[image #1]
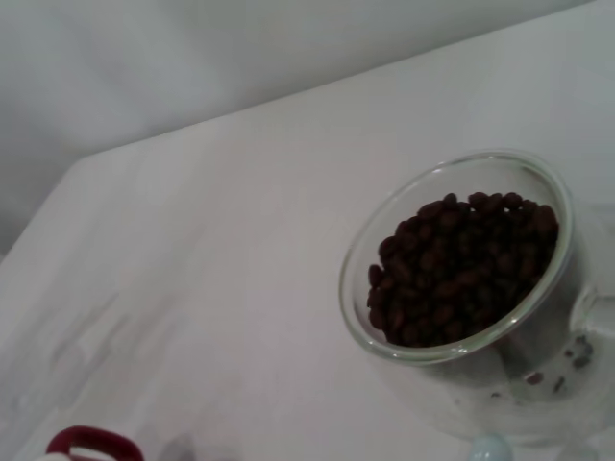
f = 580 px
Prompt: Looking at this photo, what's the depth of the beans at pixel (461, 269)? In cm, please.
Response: 20.9

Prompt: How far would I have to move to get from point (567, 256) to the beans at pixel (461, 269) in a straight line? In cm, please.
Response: 4.0

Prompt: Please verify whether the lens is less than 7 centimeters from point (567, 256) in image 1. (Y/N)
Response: N

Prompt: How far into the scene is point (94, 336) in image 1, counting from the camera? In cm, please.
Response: 50.8

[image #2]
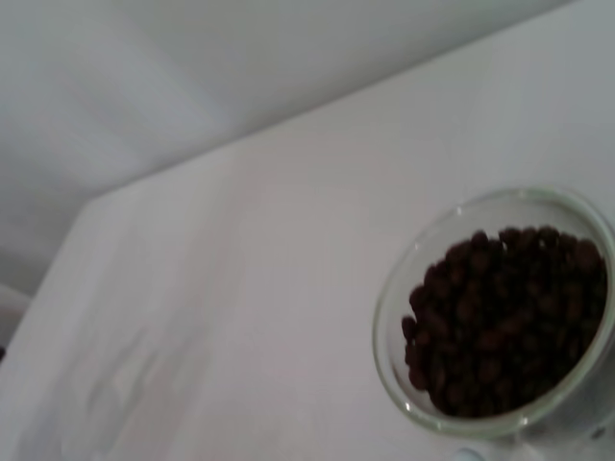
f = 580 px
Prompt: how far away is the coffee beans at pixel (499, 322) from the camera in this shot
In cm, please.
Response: 19.3

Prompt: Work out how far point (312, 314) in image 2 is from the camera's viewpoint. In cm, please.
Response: 37.5

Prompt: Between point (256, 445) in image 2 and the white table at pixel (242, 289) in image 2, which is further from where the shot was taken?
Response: white table at pixel (242, 289) in image 2

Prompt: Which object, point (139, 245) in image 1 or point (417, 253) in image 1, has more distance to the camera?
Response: point (139, 245) in image 1

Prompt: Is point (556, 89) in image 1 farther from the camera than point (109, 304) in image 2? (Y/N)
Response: N

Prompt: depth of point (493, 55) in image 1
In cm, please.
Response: 39.5

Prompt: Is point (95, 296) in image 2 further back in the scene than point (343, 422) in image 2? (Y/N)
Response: Y

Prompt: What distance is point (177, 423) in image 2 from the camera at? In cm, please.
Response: 41.8

